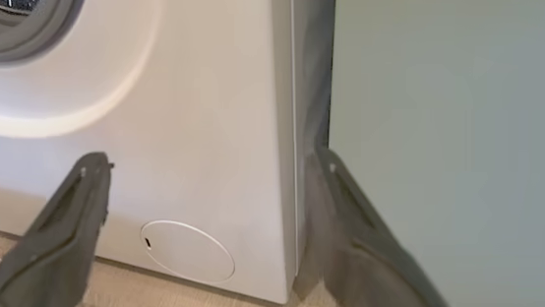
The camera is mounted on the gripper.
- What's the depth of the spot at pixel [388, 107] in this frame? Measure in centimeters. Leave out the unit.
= 35.0
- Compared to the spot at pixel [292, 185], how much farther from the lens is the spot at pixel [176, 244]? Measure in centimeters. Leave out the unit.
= 9.0
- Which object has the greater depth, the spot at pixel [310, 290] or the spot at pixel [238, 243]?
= spot at pixel [310, 290]
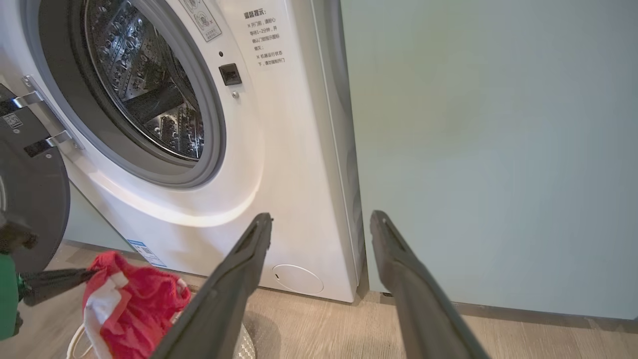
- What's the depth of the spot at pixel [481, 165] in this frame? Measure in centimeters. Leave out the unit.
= 25.7
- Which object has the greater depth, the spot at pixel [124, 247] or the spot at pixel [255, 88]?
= spot at pixel [124, 247]
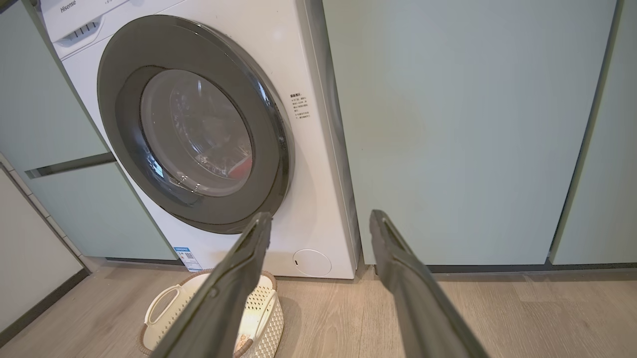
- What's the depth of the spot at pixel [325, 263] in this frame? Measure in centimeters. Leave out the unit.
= 68.0
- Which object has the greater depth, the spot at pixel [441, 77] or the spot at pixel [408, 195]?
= spot at pixel [408, 195]
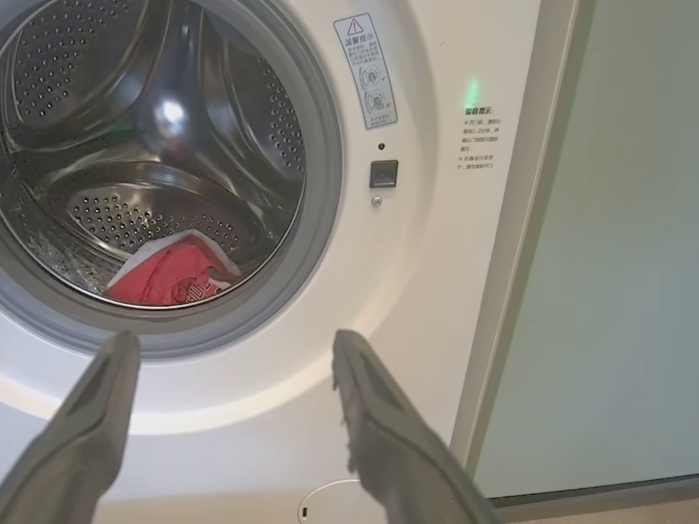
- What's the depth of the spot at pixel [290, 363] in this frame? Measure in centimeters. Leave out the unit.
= 49.0
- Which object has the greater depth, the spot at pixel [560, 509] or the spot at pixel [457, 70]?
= spot at pixel [560, 509]
